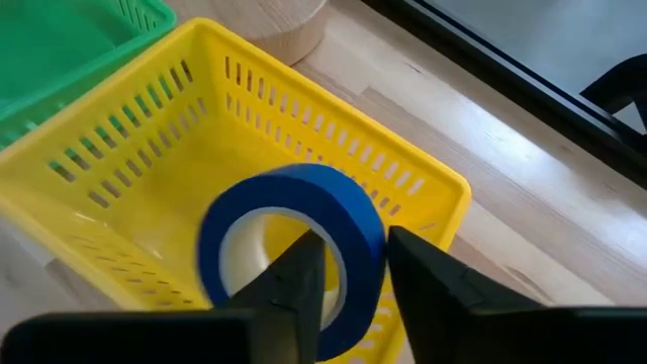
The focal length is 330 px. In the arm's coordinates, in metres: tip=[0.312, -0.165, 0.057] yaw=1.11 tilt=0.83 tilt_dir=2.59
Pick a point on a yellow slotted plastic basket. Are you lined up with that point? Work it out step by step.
Yellow slotted plastic basket: pixel (304, 152)
Where the gripper would land if lowered straight down: (362, 237)
Gap right in the image: about -0.020 m
Gap up in the image: about 0.065 m
Image right, in the arm's axes = (cos(yaw), sin(yaw)) = (cos(1.11), sin(1.11)) = (0.445, 0.896)
Image up, in the arm's axes = (-sin(yaw), cos(yaw)) = (-0.896, 0.445)
Move = gap right * image right + gap up * image up = -0.020 * (0.445, 0.896) + 0.065 * (-0.896, 0.445) = (-0.067, 0.011) m
Target = tip + move = (0.312, -0.165) + (-0.067, 0.011) = (0.245, -0.154) m
Length of the move = sqrt((-0.067)^2 + 0.011^2) = 0.068 m
Lined up (within 0.02 m)? 0.068 >= 0.02, so no
